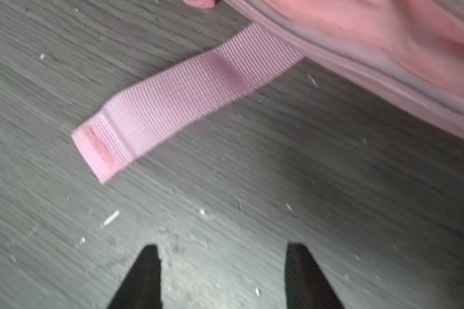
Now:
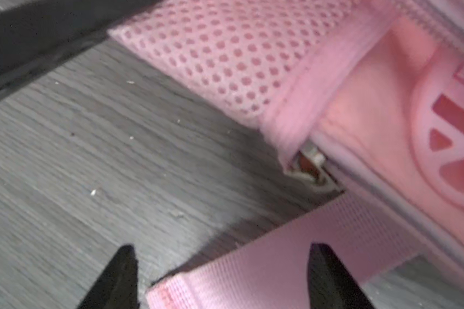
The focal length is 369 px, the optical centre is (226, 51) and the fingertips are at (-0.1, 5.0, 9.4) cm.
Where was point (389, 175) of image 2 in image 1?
out of view
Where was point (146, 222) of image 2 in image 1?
[85, 78]
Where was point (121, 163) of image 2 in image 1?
[66, 31]
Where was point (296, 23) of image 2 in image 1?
out of view
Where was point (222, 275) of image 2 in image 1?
[136, 101]
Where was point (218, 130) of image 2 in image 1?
[146, 0]
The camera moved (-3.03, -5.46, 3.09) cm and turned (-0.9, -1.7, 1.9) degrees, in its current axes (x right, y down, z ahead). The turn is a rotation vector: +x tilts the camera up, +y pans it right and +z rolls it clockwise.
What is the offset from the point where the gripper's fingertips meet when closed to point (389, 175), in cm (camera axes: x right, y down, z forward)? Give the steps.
Same point in image 1: out of view, so can't triangulate
Depth ≈ 8.2 cm
Right of the camera ≈ 3.6 cm
Down from the camera ≈ 2.6 cm
Offset = (right, down, depth) - fingertips = (3.6, 2.6, 8.2) - (-0.1, 5.0, 9.4) = (3.7, -2.4, -1.2) cm
Would the fingertips close on that exact spot? no
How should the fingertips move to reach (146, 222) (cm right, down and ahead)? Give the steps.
Same point in image 1: (85, 78)
Lens distortion: small
Without the rotation = (85, 78) rotated by (0.9, 1.7, -1.9) degrees = (98, 76)
Shift in y = 76 - 222 = -146 px
Pixels from centre = 76 - 51 = 25 px
Depth = (focal length · move down - pixels from centre · move ahead) / shift = (369 · (-5.46) - 25 · 3.09) / (-146) = (-2014.74 - 77.25) / (-146) = -2091.99 / (-146) = 14.3 cm
Right of the camera ≈ -3.1 cm
Down from the camera ≈ 6.2 cm
Offset = (right, down, depth) - fingertips = (-3.1, 6.2, 14.3) - (-0.1, 5.0, 9.4) = (-3.0, 1.2, 4.9) cm
Would the fingertips close on that exact spot? no
